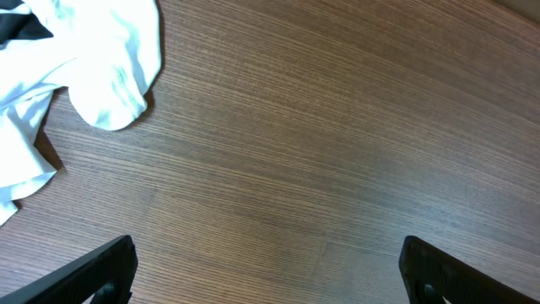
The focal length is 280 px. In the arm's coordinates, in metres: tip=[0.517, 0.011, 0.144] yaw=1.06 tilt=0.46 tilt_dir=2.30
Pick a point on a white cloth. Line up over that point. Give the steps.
White cloth: pixel (98, 58)
Where the gripper would land: (242, 184)
Error right in the image ~ -0.114 m
Error up in the image ~ 0.103 m
Image right, in the arm's axes = (cos(yaw), sin(yaw)) = (cos(1.06), sin(1.06)) = (0.489, 0.872)
Image up, in the arm's axes = (-sin(yaw), cos(yaw)) = (-0.872, 0.489)
Move = error right * image right + error up * image up = -0.114 * (0.489, 0.872) + 0.103 * (-0.872, 0.489) = (-0.146, -0.049) m
Goal = tip + move = (0.517, 0.011) + (-0.146, -0.049) = (0.371, -0.038) m
Length of the move = sqrt((-0.146)**2 + (-0.049)**2) = 0.154 m
Lined up already (within 0.02 m)? 0.154 >= 0.02, so no
